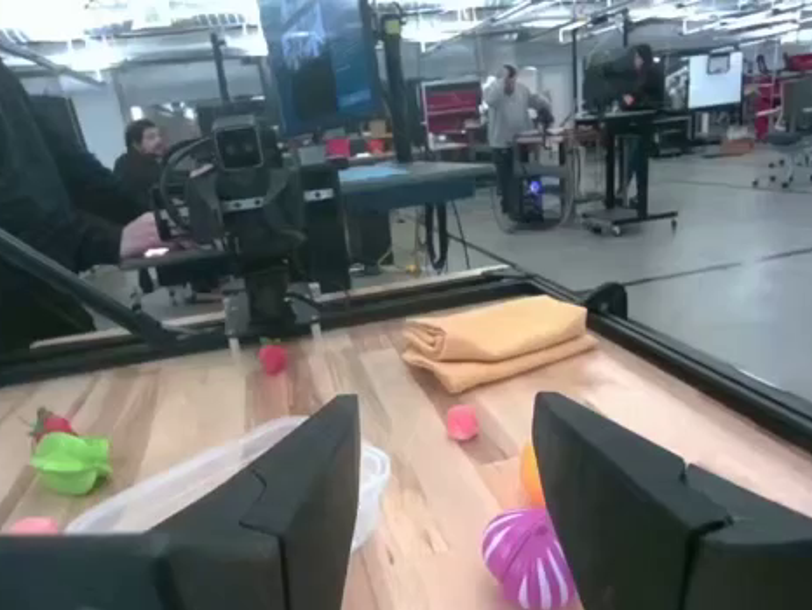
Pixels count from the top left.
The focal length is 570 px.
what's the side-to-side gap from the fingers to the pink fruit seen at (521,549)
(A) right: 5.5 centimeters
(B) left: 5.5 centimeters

(A) right: 5.5 centimeters

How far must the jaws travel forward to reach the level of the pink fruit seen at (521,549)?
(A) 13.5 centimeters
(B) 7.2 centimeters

(A) 13.5 centimeters

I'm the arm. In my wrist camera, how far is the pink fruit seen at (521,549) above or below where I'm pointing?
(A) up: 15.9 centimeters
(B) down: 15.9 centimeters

(B) down: 15.9 centimeters

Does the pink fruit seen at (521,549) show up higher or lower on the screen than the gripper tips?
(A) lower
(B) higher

(A) lower

